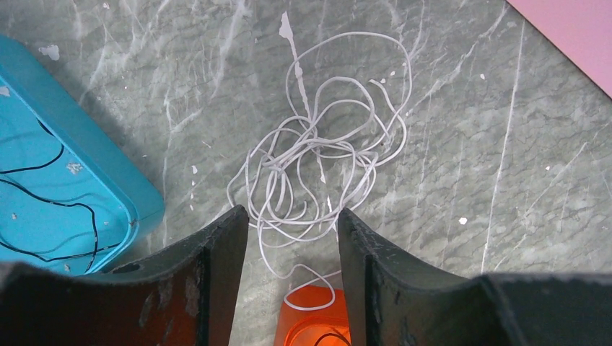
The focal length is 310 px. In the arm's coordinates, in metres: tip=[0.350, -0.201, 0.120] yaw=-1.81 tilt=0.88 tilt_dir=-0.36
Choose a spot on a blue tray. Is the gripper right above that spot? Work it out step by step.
Blue tray: pixel (98, 200)
Spot straight below the gripper: (278, 194)
Gap right in the picture ≈ -0.140 m
Gap up in the picture ≈ -0.004 m
Picture right, in the arm's axes = (cos(yaw), sin(yaw)) = (cos(-1.81), sin(-1.81)) = (-0.237, -0.972)
Picture up, in the arm's axes = (-sin(yaw), cos(yaw)) = (0.972, -0.237)
Move = gap right * picture right + gap up * picture up = -0.140 * (-0.237, -0.972) + (-0.004) * (0.972, -0.237) = (0.029, 0.137) m
New position = tip + move = (0.350, -0.201) + (0.029, 0.137) = (0.379, -0.064) m
Length of the move = sqrt(0.029^2 + 0.137^2) = 0.140 m
Lined up (within 0.02 m)? 0.140 >= 0.02, so no
